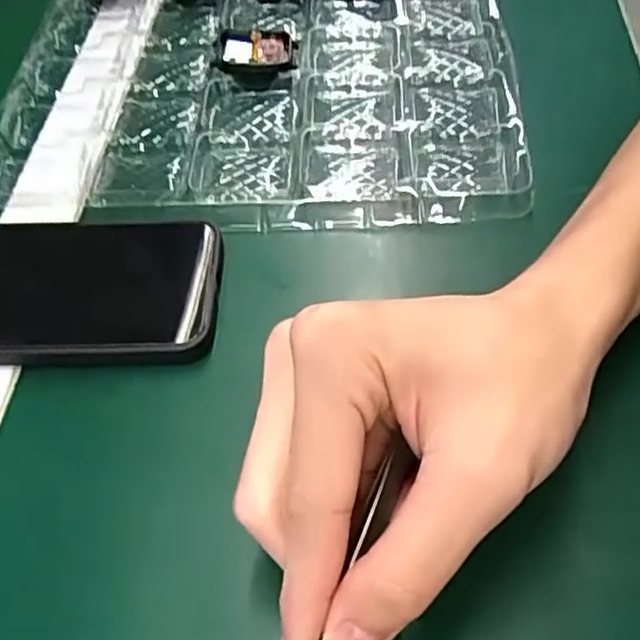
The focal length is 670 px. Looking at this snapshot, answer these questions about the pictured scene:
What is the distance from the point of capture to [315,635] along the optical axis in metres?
0.170

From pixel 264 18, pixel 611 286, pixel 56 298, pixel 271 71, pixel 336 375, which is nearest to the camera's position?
pixel 336 375

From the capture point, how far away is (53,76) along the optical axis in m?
0.438

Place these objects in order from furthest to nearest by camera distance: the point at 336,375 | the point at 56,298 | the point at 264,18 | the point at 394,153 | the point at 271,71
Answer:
the point at 264,18 > the point at 271,71 > the point at 394,153 > the point at 56,298 > the point at 336,375

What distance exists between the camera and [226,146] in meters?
0.379

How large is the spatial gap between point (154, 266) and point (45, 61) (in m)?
0.206

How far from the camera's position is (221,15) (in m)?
0.473

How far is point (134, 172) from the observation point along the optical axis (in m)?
0.365

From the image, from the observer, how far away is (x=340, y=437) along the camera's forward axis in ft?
0.578

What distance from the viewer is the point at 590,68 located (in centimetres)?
65.1

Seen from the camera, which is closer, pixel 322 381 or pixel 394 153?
pixel 322 381

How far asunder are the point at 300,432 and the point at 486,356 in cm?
5.6

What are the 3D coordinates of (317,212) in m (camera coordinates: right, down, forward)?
(-0.001, -0.050, 0.332)

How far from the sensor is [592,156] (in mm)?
709

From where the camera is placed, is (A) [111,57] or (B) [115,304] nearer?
(B) [115,304]

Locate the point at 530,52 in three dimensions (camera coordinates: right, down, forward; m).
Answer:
(0.181, -0.225, 0.612)

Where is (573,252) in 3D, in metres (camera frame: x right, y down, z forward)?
(0.086, -0.022, 0.231)

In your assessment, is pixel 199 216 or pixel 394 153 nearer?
pixel 199 216

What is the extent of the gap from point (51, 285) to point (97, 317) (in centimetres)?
2.7

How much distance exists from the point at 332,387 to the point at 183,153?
9.24 inches

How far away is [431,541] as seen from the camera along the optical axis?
165 millimetres

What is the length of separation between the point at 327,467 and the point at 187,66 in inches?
12.91

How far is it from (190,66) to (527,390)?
326mm
